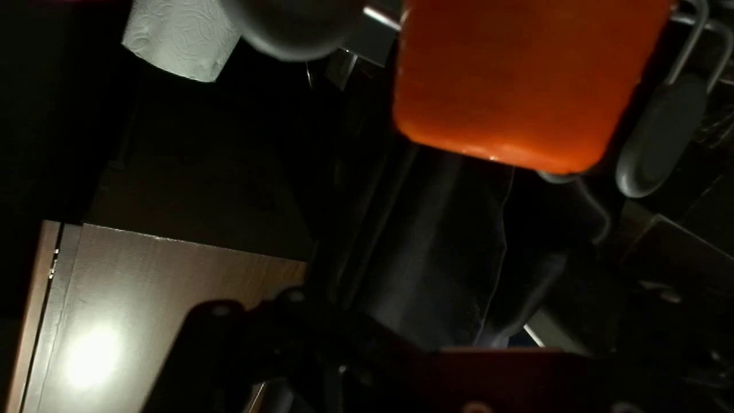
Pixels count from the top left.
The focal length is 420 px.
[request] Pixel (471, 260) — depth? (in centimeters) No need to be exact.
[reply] 35 centimeters
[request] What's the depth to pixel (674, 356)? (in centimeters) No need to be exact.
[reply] 8 centimeters
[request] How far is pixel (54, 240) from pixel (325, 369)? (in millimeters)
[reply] 611 millimeters
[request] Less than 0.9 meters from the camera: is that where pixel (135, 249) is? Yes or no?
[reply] yes
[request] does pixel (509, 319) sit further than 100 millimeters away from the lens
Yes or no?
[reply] yes
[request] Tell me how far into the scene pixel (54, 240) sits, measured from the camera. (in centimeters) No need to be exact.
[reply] 55 centimeters
